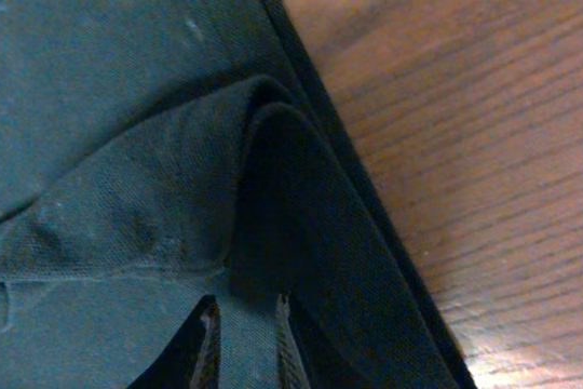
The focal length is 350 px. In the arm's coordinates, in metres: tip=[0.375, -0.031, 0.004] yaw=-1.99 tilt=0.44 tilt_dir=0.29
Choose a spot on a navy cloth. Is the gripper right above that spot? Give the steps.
Navy cloth: pixel (136, 179)
Going straight down, the gripper lands at: (258, 301)
Offset right in the image ≈ -0.030 m
Offset up in the image ≈ 0.038 m
Image right, in the arm's axes = (cos(yaw), sin(yaw)) = (cos(-1.99), sin(-1.99)) = (-0.407, -0.913)
Image up, in the arm's axes = (-sin(yaw), cos(yaw)) = (0.913, -0.407)
Move = offset right × image right + offset up × image up = -0.030 × (-0.407, -0.913) + 0.038 × (0.913, -0.407) = (0.047, 0.012) m
Target = tip + move = (0.375, -0.031) + (0.047, 0.012) = (0.422, -0.019) m
Distance to move = √(0.047² + 0.012²) = 0.049 m
Lined up (within 0.02 m)? 0.049 ≥ 0.02, so no
